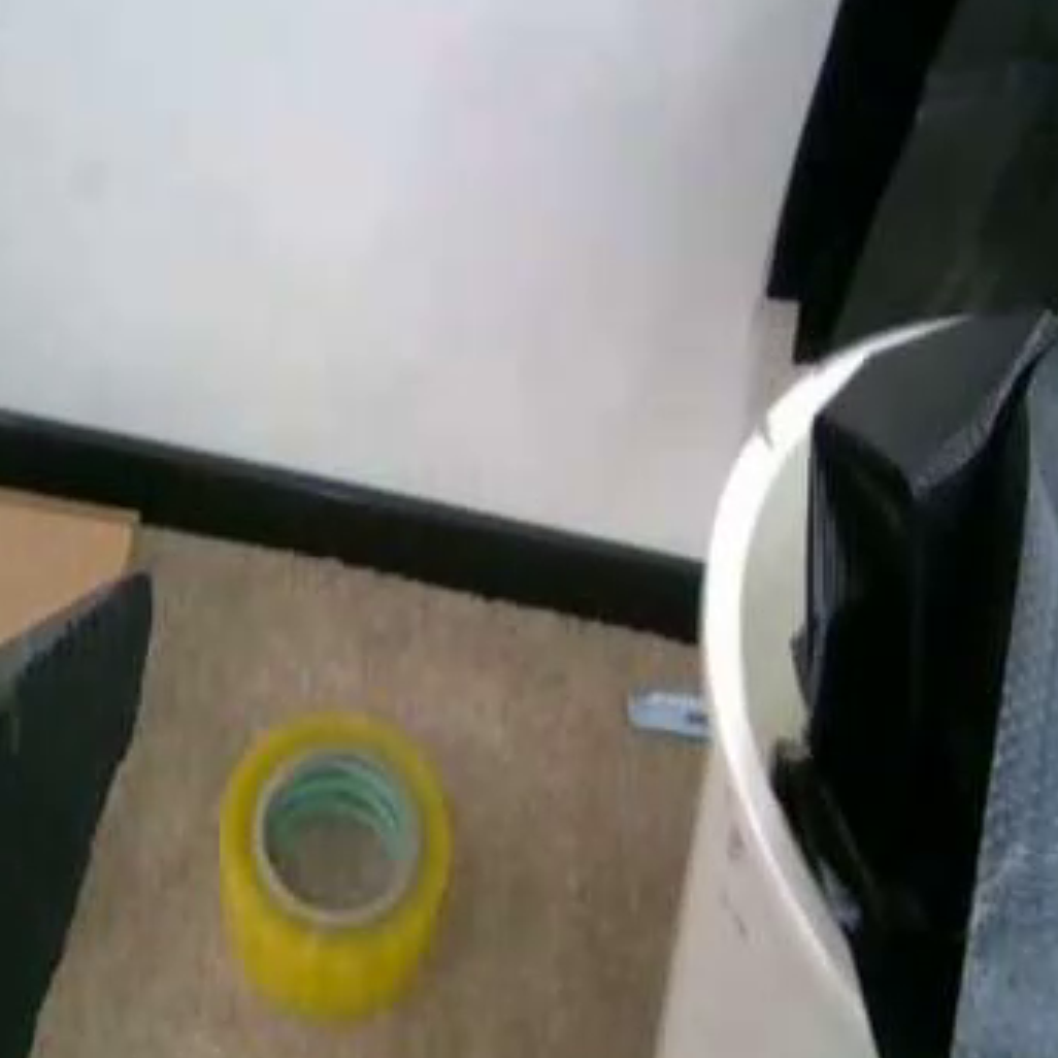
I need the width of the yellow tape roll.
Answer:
4.5 inches
